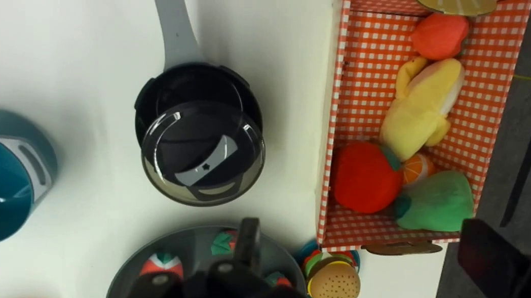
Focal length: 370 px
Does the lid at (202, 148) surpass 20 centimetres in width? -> No.
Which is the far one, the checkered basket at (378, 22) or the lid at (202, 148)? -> The checkered basket.
